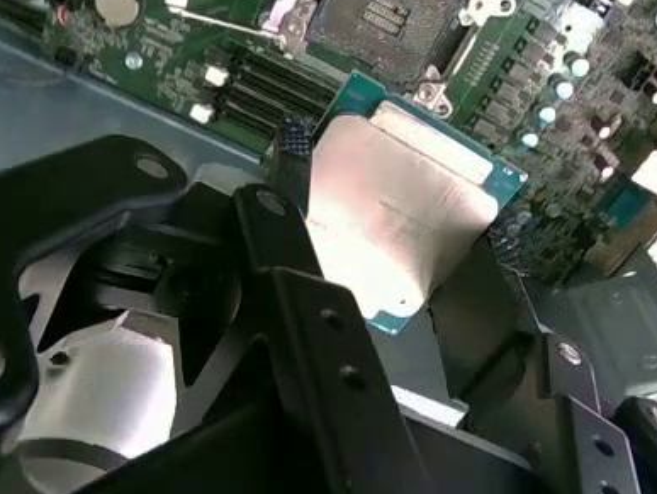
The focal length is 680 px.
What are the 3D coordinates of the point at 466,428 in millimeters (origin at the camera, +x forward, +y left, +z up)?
(122, -25, -33)

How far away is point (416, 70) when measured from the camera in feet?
1.058

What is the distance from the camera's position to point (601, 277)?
342 millimetres

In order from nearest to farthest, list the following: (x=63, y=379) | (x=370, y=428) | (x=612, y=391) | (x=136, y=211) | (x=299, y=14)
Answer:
1. (x=370, y=428)
2. (x=136, y=211)
3. (x=612, y=391)
4. (x=299, y=14)
5. (x=63, y=379)

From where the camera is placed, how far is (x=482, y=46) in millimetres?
318

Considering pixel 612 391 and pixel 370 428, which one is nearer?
pixel 370 428

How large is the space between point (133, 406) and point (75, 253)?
324 millimetres

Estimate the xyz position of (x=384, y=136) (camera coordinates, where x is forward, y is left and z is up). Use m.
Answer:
(0.138, -0.011, 0.022)

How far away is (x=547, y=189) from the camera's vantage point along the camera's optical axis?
355 millimetres

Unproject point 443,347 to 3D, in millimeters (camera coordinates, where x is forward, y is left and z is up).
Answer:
(145, -25, -22)

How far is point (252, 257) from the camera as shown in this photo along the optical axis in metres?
0.096

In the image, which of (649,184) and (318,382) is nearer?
(318,382)

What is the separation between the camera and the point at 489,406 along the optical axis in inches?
4.74

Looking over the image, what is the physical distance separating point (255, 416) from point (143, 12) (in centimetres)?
28.4

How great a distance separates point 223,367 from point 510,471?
4.1 centimetres

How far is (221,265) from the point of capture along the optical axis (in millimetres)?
106

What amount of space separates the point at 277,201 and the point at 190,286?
0.020 metres

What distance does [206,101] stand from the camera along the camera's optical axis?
0.321 m

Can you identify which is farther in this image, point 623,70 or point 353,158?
point 623,70

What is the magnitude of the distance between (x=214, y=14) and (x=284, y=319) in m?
0.266

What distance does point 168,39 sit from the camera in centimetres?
32.4

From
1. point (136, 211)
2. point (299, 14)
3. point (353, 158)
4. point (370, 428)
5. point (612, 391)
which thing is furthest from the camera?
point (299, 14)

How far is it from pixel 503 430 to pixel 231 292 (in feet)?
0.163
